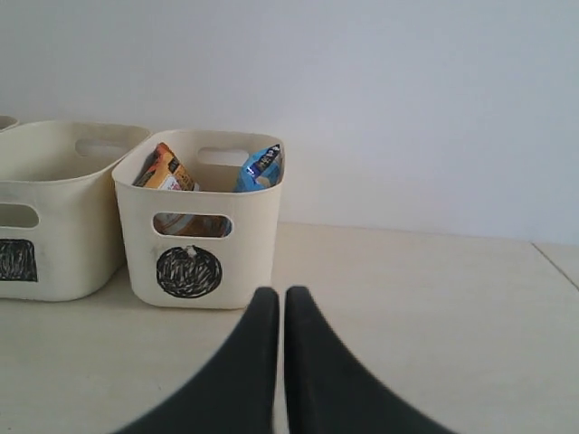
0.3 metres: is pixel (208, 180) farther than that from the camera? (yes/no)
Yes.

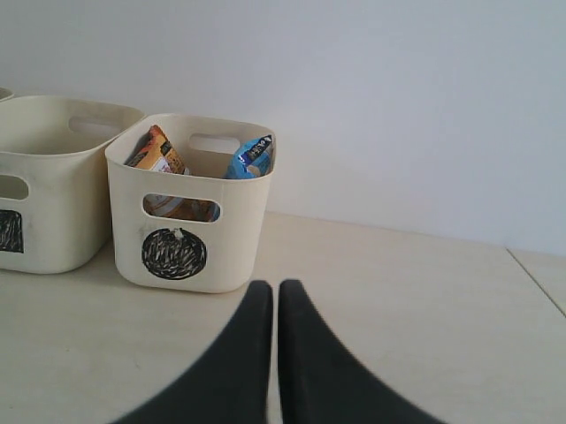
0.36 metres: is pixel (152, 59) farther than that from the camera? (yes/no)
Yes.

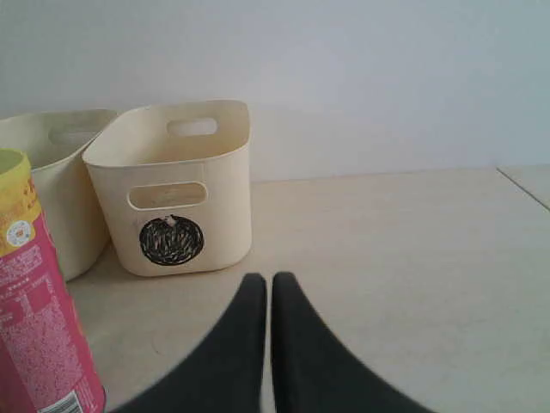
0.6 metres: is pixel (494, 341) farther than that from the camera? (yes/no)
No.

